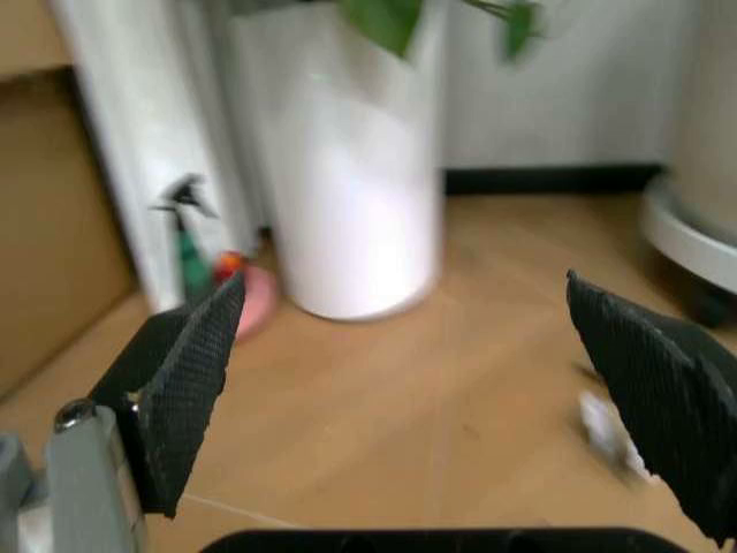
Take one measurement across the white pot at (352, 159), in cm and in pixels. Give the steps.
Real size ≈ 33.8 cm
Edges: (262, 162), (438, 158)
Apparent size = √((438 − 262)² + (162 − 158)²) = 176 px
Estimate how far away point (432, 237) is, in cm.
76.1
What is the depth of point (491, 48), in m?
0.951
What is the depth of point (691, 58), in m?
0.575
